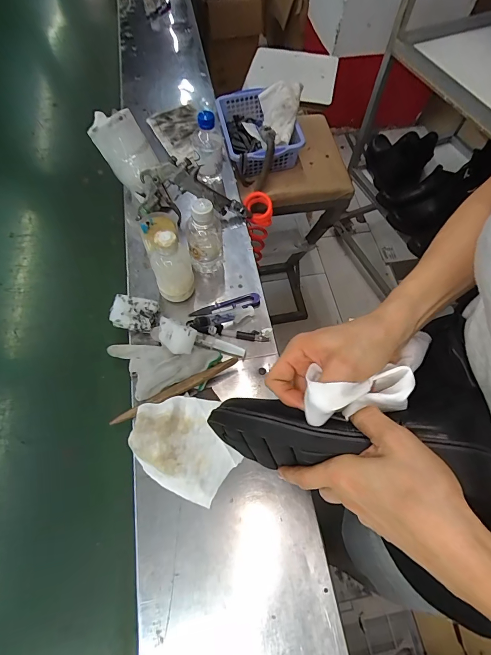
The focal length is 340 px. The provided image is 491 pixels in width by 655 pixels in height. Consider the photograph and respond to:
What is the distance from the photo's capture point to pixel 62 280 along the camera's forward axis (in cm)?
62.1

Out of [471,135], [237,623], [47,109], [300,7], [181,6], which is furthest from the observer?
[300,7]

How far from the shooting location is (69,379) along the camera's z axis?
20.93 inches

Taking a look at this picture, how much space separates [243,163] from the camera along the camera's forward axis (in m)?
0.732

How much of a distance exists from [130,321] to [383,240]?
151.3cm

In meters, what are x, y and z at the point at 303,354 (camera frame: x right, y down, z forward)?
(0.048, 0.022, 0.279)

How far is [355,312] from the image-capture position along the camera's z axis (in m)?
1.530

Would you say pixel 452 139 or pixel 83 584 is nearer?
pixel 83 584

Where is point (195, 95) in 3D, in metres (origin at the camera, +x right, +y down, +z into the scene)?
(-0.128, -0.591, 0.859)

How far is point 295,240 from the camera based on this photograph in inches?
47.51

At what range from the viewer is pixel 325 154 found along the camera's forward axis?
82.0 cm

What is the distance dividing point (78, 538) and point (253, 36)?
265.3cm

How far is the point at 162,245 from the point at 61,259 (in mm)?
294

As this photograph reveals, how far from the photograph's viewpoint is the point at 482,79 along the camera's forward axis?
3.793 feet

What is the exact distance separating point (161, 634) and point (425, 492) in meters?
0.367

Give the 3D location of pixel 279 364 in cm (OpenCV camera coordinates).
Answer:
(2.9, 3.2, 28.7)

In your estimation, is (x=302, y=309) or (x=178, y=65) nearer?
(x=178, y=65)

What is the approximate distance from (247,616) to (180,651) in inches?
3.18

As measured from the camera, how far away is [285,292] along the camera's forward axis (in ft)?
5.259

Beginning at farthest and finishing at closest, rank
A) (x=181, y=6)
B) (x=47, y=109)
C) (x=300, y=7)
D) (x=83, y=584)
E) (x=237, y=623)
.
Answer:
(x=300, y=7), (x=181, y=6), (x=47, y=109), (x=83, y=584), (x=237, y=623)

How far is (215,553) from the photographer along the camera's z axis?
16.32 inches

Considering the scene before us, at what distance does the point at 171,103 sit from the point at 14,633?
1.097m

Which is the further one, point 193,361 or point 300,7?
point 300,7
